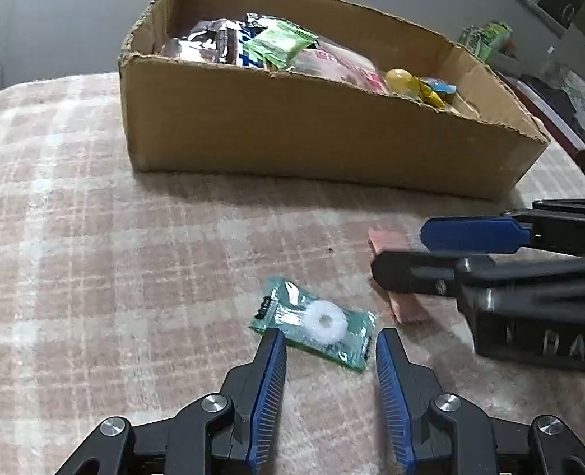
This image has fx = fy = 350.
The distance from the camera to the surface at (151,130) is 14 cm.
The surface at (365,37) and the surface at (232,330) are 27 cm apart.
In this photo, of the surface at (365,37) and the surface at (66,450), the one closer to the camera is the surface at (66,450).
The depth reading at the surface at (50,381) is 10 cm.
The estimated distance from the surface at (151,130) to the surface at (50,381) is 11 cm.
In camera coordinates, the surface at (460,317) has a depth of 15 cm.
